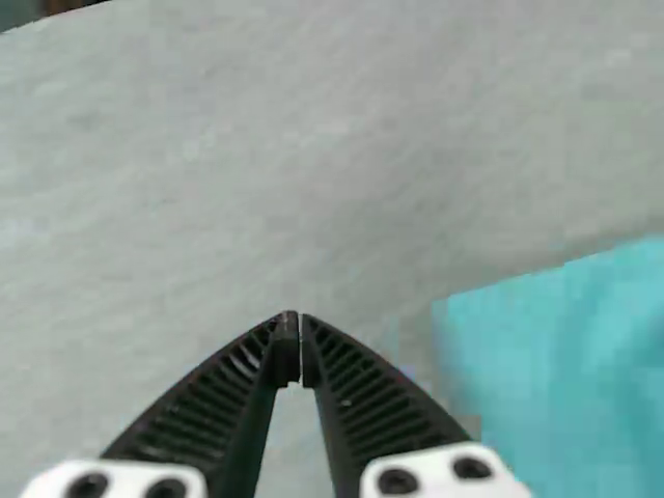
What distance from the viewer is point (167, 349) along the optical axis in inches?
8.80

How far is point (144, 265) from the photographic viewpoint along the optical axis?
0.234m

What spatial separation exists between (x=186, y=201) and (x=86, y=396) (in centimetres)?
10.2

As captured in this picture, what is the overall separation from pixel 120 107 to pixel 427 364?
0.679ft

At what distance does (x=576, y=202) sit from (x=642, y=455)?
123 mm

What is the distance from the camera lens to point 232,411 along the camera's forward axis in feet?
0.301

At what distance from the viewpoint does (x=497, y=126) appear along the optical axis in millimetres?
257

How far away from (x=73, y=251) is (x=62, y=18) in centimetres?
13.8

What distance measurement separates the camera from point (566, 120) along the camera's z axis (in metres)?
0.259

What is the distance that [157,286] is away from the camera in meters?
0.231

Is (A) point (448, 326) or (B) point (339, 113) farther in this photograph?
(B) point (339, 113)

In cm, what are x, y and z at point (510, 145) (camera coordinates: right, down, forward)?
(10.2, -5.3, 25.4)

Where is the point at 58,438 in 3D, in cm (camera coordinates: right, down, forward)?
(-11.8, 8.7, 21.3)

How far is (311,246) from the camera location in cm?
23.6

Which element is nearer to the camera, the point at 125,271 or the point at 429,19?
the point at 125,271

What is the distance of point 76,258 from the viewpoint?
234mm

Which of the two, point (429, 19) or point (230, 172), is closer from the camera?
point (230, 172)

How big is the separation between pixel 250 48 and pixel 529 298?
0.199 meters

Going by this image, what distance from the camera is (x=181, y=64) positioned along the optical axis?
0.262 meters

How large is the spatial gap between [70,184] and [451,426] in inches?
8.98

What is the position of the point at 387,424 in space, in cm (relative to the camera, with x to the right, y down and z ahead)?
(1.2, 3.3, 8.8)
